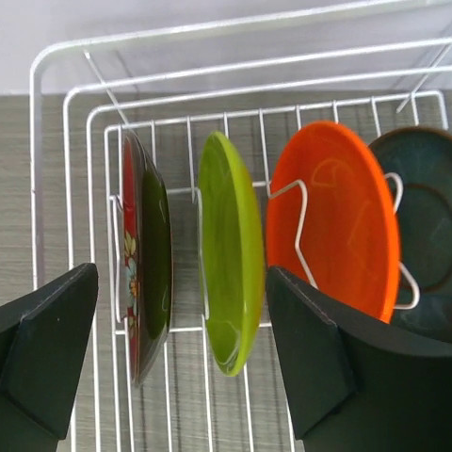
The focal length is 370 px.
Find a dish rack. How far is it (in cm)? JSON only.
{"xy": [406, 103], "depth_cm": 30.5}
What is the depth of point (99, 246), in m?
0.327
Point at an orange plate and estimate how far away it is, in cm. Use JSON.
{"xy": [349, 240], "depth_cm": 19.3}
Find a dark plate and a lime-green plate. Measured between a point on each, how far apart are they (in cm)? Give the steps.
Dark plate: at (149, 258), depth ≈ 16.9 cm
Lime-green plate: at (233, 231), depth ≈ 18.1 cm
Gap in the image plane ≈ 4.2 cm
Depth gap = 18.1 - 16.9 = 1.2 cm
Distance = √(gap in the image plane² + depth gap²) = √(4.2² + 1.2²) = 4.4 cm
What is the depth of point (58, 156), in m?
0.341
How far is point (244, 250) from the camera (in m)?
0.166
